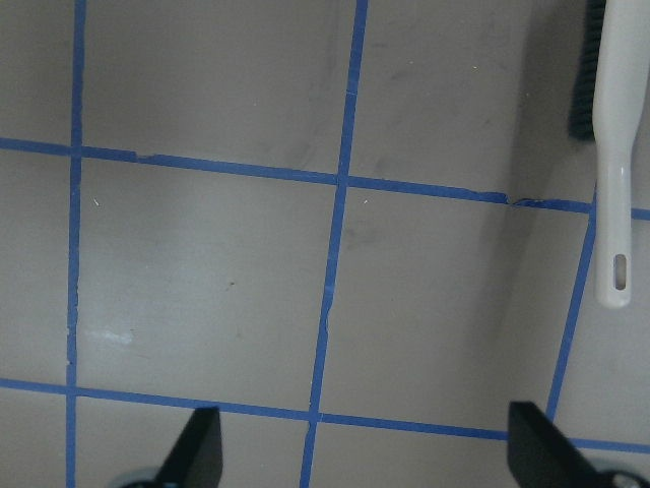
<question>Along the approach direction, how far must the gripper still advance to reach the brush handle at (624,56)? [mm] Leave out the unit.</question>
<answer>220</answer>
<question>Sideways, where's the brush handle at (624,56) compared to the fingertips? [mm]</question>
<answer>213 right</answer>
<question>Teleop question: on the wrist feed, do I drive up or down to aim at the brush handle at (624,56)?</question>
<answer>up</answer>
